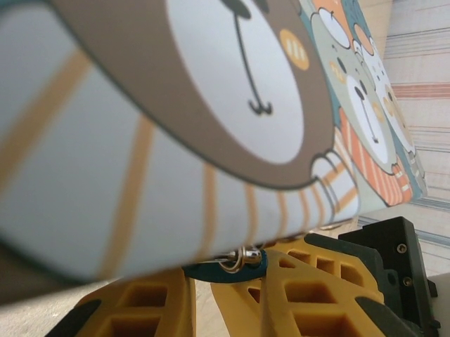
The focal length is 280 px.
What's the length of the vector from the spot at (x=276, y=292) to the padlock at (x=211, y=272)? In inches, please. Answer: 0.7 inches.
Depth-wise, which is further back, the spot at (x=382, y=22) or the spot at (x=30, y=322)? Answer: The spot at (x=382, y=22).
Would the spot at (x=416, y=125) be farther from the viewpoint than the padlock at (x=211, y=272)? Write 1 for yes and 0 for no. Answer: 1
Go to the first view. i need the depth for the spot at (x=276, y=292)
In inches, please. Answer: 2.7 inches.
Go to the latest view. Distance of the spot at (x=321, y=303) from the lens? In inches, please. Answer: 2.4 inches.
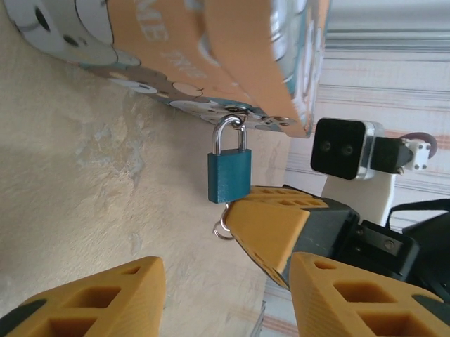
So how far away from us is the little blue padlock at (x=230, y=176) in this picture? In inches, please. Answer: 5.2 inches.
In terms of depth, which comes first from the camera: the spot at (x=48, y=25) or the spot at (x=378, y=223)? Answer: The spot at (x=48, y=25).
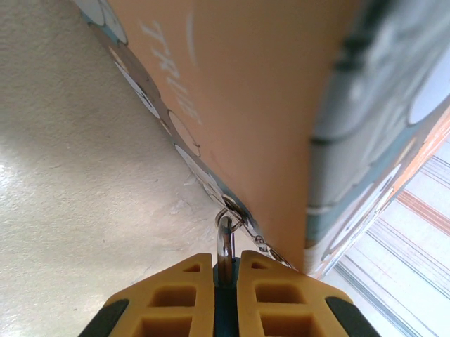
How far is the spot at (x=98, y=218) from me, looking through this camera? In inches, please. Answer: 4.9 inches.
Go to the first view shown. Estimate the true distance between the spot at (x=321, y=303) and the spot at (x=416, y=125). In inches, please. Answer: 25.7 inches.
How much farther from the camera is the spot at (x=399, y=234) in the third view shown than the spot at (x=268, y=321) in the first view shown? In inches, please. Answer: 22.5 inches.
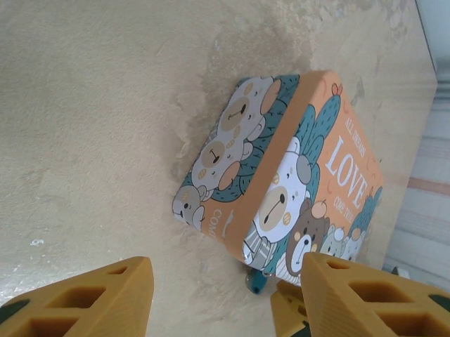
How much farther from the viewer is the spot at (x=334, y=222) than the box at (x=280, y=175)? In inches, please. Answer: 2.3 inches.
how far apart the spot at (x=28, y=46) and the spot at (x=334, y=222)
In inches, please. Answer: 8.6 inches.
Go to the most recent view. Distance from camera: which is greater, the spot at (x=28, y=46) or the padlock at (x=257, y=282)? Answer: The padlock at (x=257, y=282).
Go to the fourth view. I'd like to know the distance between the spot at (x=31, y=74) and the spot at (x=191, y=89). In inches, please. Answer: 3.6 inches.
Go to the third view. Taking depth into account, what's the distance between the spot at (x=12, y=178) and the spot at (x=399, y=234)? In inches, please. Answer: 29.0 inches.
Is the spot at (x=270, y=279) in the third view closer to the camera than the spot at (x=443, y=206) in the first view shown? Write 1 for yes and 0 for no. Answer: 1
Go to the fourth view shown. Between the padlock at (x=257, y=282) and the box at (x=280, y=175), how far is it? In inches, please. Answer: 6.0 inches.
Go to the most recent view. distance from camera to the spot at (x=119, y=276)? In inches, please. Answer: 3.0 inches.
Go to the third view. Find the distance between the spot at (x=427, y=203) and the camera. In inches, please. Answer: 24.6 inches.
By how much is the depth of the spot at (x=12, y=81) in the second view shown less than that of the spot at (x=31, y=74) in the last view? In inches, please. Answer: 2.0 inches.
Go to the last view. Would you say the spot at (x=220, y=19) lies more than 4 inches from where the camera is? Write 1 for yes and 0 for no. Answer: 1
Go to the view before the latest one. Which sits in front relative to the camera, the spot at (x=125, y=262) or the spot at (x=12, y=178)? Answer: The spot at (x=12, y=178).
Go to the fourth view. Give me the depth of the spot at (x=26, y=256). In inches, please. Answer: 5.6 inches.
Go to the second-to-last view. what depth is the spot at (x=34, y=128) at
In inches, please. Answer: 3.2 inches.
